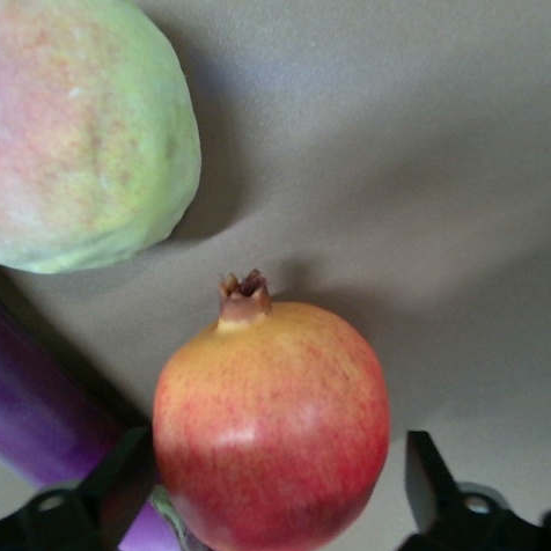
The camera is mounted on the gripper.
Operator: What is the up/down distance the TCP must travel in the tool frame to align with the pomegranate? In centimetres, please.
Robot: Up 3 centimetres
